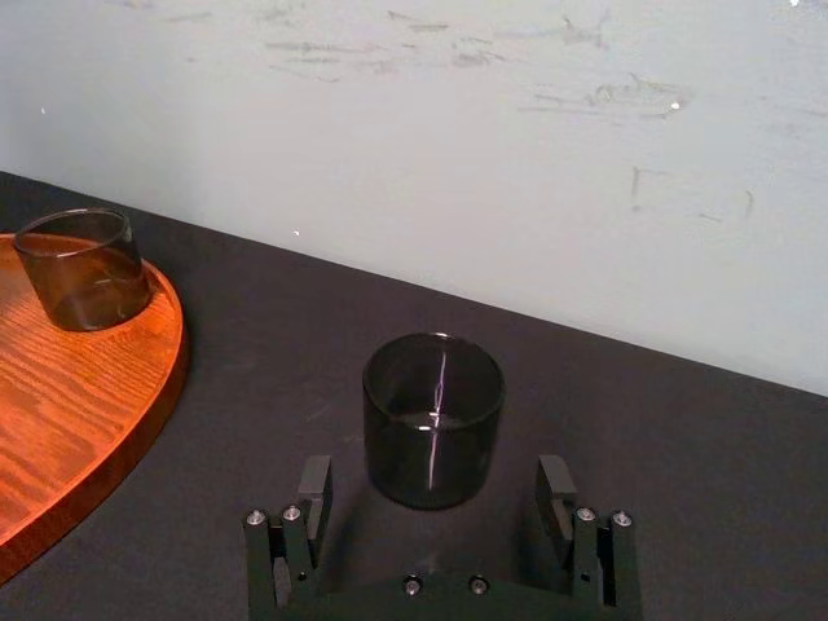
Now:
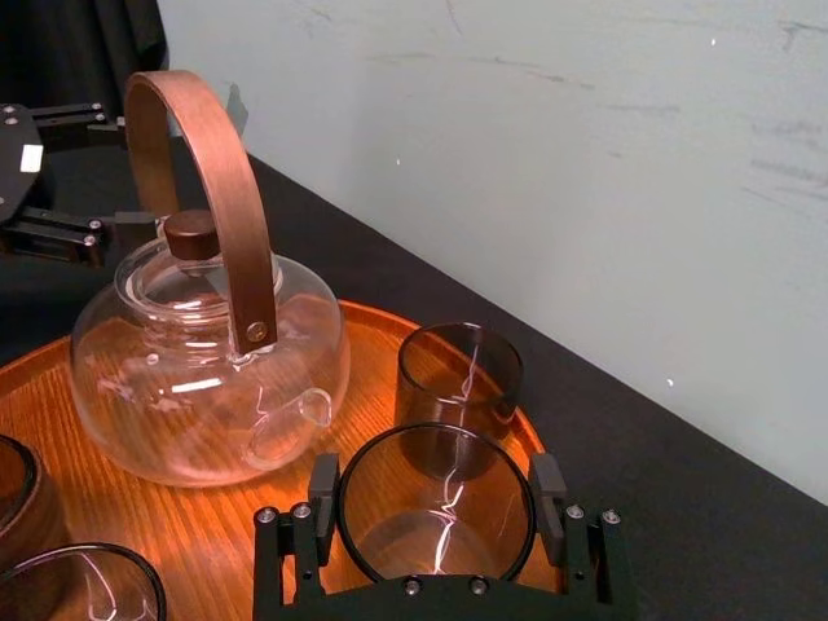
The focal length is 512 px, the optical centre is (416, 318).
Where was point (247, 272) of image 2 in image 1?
out of view
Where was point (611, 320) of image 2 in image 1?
[242, 199]
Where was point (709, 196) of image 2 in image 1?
[254, 77]
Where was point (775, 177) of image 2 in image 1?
[281, 53]
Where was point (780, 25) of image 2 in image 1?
out of view
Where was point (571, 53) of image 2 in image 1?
out of view
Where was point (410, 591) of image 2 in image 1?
on the gripper
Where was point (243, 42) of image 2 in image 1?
out of view
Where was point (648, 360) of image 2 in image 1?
[275, 221]
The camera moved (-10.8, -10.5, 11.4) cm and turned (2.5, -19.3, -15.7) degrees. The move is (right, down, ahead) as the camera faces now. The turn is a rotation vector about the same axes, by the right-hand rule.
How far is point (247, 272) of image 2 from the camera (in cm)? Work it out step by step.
Match in image 1: out of view, so can't triangulate
Estimated depth ≈ 20.3 cm
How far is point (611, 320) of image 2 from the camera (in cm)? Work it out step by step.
Match in image 1: (242, 199)
Lens distortion: small
Corrected for the turn = (242, 199) rotated by (-2.5, 19.3, 15.7) degrees = (453, 209)
Parallax in x = 453 - 611 = -158 px
Pixels from centre = 453 - 416 = 37 px
Depth = (focal length × move right - pixels from centre × move ahead) / parallax = (512 × (-10.8) - 37 × 11.4) / (-158) = (-5529.6 - 421.8) / (-158) = -5951.4 / (-158) = 37.7 cm
